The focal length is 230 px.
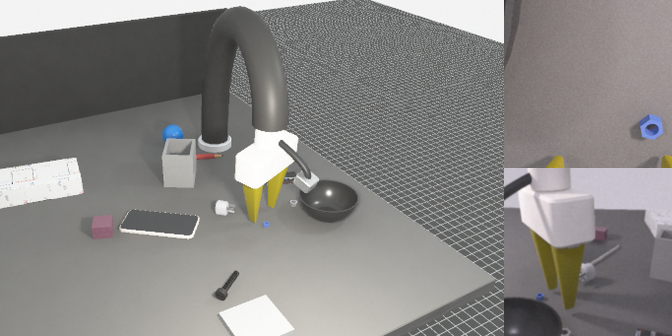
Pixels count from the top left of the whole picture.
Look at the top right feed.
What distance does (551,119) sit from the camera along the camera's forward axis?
0.468 feet

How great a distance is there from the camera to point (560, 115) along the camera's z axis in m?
0.141

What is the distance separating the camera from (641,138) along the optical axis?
0.460ft

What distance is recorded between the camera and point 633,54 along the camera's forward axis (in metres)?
0.121

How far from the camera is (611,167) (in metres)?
0.151

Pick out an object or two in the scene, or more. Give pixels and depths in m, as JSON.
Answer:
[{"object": "nut", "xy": [653, 131], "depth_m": 0.134}]
